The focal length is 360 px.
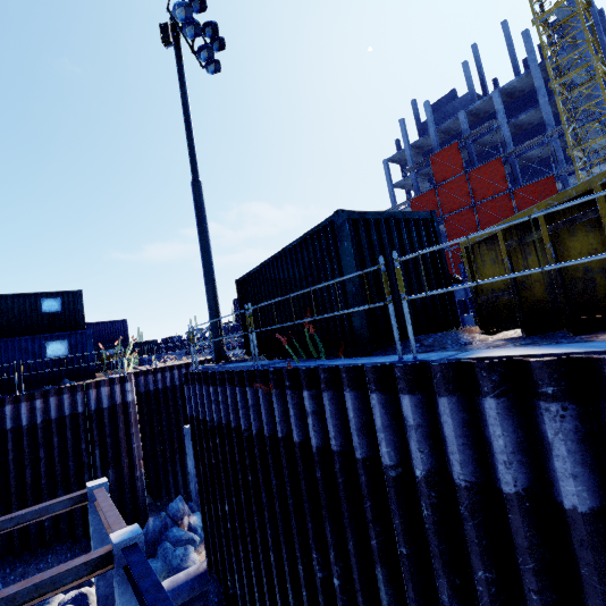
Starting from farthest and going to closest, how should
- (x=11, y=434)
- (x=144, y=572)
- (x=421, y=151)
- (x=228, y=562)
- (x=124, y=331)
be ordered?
(x=421, y=151)
(x=124, y=331)
(x=11, y=434)
(x=228, y=562)
(x=144, y=572)

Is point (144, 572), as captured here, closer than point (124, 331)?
Yes

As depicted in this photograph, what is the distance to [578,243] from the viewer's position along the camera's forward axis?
4.29 m

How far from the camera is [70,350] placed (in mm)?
18040

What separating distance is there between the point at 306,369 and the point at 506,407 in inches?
120

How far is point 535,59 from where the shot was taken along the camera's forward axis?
37.3m

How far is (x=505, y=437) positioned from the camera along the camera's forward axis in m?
3.54

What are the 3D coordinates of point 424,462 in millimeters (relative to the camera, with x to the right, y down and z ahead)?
(1391, 1826, 4296)

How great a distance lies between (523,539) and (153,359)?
37.7 metres

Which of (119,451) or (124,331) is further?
(124,331)

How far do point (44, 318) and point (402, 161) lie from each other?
50560mm

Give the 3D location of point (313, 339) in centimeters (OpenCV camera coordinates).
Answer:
(21, 76, 768)

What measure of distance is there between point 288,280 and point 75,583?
7.68m

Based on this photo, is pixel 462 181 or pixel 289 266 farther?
pixel 462 181

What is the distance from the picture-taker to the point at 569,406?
3161 mm

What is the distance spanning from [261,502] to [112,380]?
12.1 meters

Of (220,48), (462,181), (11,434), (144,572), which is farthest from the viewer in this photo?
(462,181)

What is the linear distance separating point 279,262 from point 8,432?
1395cm

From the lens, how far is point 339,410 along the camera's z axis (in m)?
5.50

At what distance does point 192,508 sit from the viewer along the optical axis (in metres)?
18.8

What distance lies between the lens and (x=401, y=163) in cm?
5525

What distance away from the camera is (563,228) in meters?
4.43

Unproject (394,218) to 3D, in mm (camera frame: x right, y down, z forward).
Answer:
(1765, -1657, 7103)
